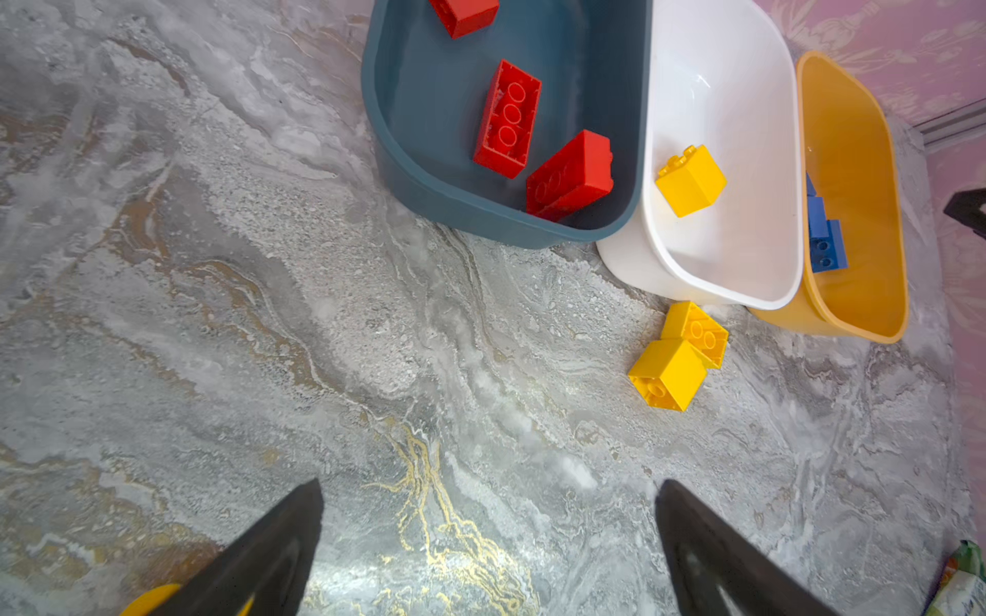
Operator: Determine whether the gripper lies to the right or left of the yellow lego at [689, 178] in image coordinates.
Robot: left
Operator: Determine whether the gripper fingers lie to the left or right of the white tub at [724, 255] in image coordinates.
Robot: left
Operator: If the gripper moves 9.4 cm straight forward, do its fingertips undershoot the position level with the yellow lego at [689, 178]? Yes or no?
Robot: Yes.
